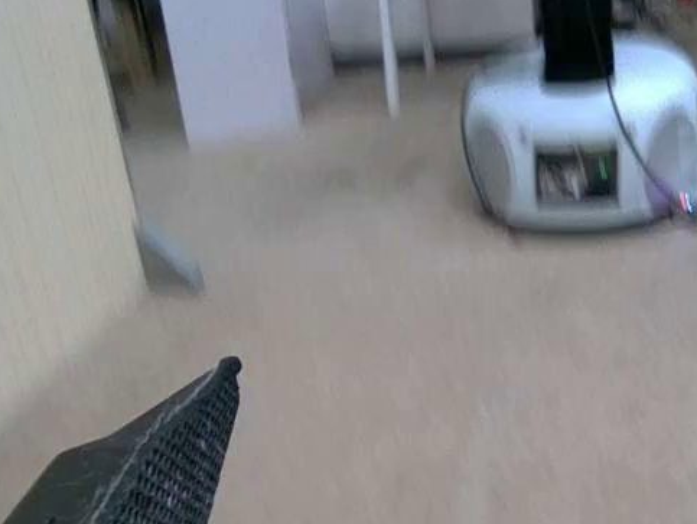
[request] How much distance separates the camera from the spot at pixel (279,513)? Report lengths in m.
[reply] 0.90 metres.
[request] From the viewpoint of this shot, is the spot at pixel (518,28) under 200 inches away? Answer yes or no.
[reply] Yes.
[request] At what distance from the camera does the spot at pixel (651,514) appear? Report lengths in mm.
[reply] 783 millimetres.
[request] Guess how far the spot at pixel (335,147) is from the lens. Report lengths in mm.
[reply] 2009 millimetres.
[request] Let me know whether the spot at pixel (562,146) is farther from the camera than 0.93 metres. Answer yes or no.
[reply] Yes.
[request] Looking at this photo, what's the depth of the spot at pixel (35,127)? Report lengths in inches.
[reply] 47 inches.
